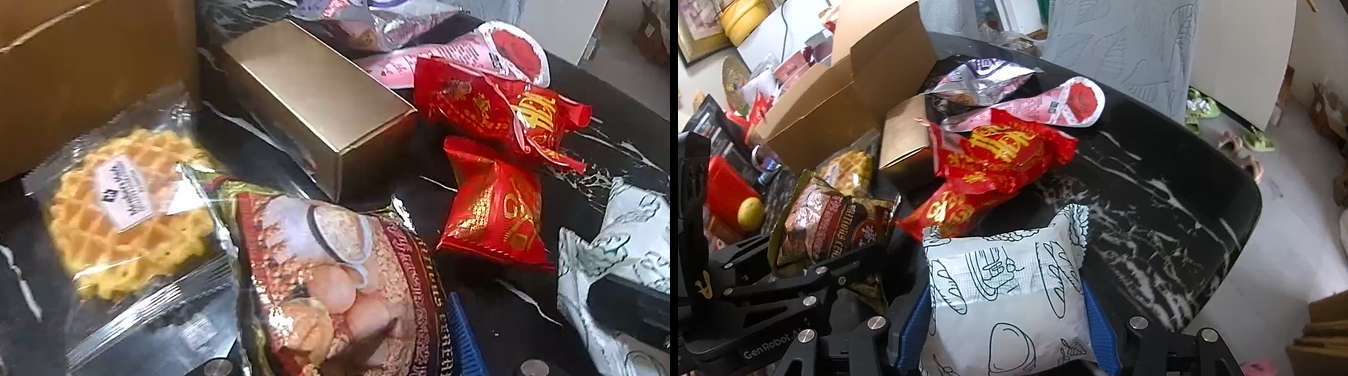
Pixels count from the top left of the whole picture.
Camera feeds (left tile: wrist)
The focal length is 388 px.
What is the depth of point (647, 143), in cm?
22.6
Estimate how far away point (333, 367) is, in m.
0.071
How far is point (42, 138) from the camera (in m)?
0.159
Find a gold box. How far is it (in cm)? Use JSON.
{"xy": [310, 108], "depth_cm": 15.7}
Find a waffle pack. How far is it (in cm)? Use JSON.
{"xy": [134, 209], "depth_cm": 13.1}
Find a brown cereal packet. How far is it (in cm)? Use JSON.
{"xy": [336, 309], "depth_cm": 7.4}
